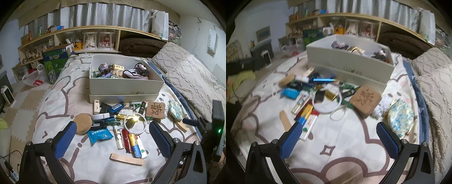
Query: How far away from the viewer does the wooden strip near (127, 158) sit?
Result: 19 cm
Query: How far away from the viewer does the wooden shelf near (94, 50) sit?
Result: 82 cm
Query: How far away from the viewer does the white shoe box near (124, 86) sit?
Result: 30 cm
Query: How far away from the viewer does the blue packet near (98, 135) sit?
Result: 23 cm
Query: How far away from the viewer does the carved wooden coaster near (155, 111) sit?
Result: 30 cm
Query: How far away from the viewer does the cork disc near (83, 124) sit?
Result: 23 cm
